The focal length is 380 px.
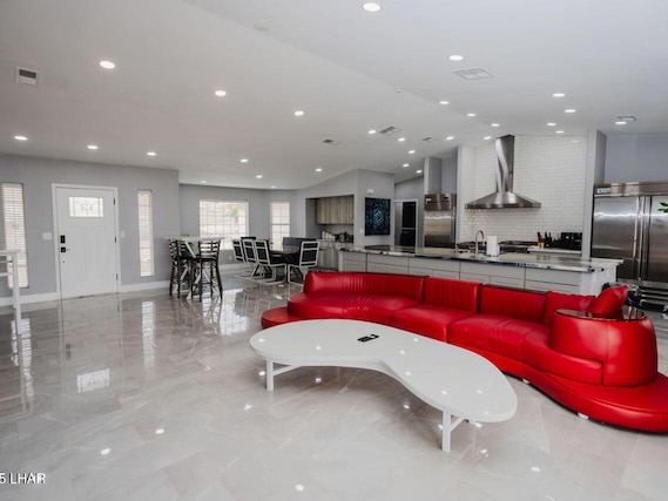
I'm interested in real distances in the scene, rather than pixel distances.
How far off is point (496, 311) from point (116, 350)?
155 inches

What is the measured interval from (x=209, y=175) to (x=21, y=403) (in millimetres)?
6836

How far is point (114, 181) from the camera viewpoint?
7.32 meters

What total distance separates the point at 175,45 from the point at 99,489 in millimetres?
3023

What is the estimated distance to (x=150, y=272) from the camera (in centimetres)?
794

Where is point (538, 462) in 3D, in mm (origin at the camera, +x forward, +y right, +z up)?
(2083, 1140, -1184)

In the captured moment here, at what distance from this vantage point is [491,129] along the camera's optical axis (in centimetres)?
655

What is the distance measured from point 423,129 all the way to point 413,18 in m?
3.70

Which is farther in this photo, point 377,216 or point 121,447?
point 377,216

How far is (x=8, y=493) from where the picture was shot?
75.0 inches

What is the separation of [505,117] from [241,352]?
4.96 metres

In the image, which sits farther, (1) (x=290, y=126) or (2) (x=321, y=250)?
(2) (x=321, y=250)

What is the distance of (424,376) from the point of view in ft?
7.51

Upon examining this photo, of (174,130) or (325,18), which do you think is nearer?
(325,18)

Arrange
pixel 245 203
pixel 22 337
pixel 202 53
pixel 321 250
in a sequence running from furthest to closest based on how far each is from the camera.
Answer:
1. pixel 245 203
2. pixel 321 250
3. pixel 22 337
4. pixel 202 53

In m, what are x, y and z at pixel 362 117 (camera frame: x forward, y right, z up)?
(5.23, 0.40, 1.85)

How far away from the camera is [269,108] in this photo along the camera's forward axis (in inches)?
180

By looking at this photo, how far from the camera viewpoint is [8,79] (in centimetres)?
341

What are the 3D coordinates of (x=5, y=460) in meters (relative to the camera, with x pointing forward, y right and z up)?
(2.16, -1.87, -1.20)

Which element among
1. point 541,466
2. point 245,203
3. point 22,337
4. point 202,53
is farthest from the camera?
point 245,203

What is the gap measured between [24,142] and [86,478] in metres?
5.53

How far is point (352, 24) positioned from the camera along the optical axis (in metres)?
2.74

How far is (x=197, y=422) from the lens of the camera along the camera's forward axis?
2.53 meters
